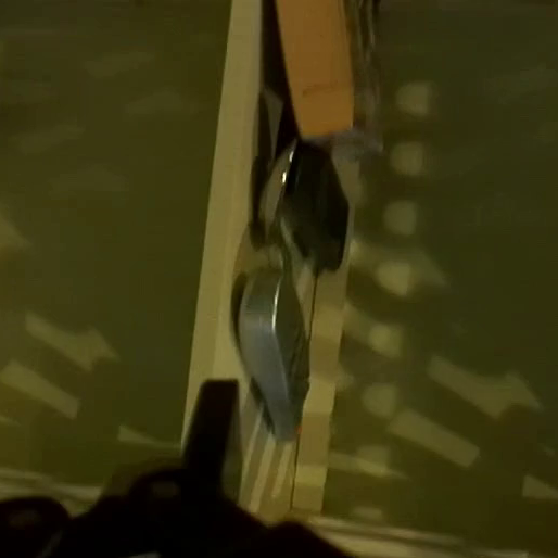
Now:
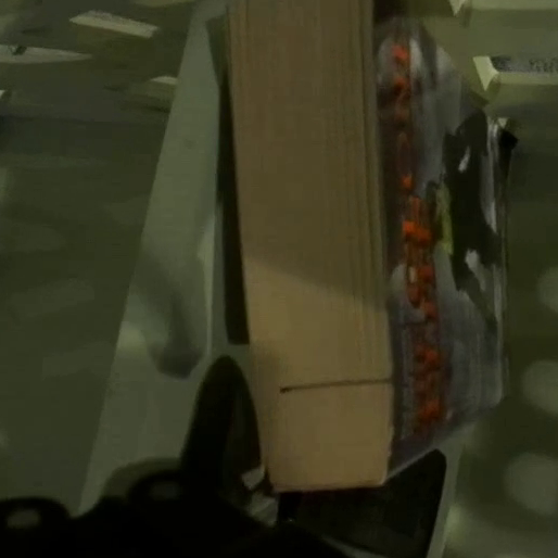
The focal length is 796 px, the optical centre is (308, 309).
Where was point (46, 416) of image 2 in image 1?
[59, 219]
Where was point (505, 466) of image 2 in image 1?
[385, 204]
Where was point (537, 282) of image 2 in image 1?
[396, 90]
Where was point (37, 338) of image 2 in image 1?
[43, 164]
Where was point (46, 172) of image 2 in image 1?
[31, 40]
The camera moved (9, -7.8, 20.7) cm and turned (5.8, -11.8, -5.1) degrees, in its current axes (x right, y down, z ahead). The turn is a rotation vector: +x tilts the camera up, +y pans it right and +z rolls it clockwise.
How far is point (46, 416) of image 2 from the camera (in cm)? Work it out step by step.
In image 1: (59, 219)
Lens distortion: small
With the camera's turn undone = (59, 219) rotated by (-5.8, 11.8, 5.1) degrees = (236, 288)
Shift in x = 236 - 46 = 190 px
Pixels from centre = 236 - 308 = -72 px
Depth = (focal length · move right - pixels from centre · move ahead) / shift = (796 · 9 - (-72) · 20.7) / 190 = (7164 - (-1490.4)) / 190 = 8654.4 / 190 = 45.5 cm
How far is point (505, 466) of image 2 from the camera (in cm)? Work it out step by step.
In image 1: (385, 204)
Lens distortion: small
With the camera's turn undone = (385, 204) rotated by (-5.8, 11.8, 5.1) degrees = (561, 298)
Shift in y = 298 - 466 = -168 px
Pixels from centre = 298 - 309 = -11 px
Depth = (focal length · move down - pixels from centre · move ahead) / shift = (796 · (-7.8) - (-11) · 20.7) / (-168) = (-6208.8 - (-227.7)) / (-168) = -5981.1 / (-168) = 35.6 cm
